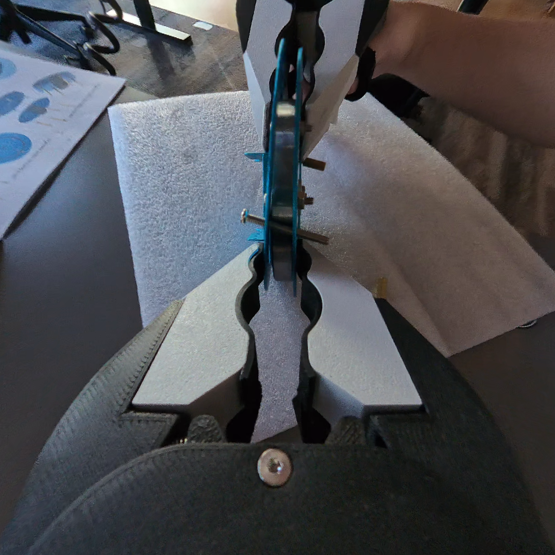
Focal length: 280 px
further back: the blue disc assembly at pixel x=282, y=170 or the spot at x=60, y=162	The spot at x=60, y=162
further back: the loose brass standoff at pixel x=381, y=286 or the white foam sheet at pixel x=183, y=170	The white foam sheet
further back: the printed instruction sheet at pixel x=1, y=137 or the spot at x=113, y=327	The printed instruction sheet at pixel x=1, y=137
further back: the spot at x=133, y=236 or the spot at x=404, y=166	The spot at x=404, y=166
further back: the spot at x=259, y=112 or the spot at x=133, y=62	The spot at x=133, y=62
the spot at x=517, y=279 z-depth	20.1cm
the spot at x=404, y=166 / the blue disc assembly at pixel x=282, y=170 distance	18.9cm
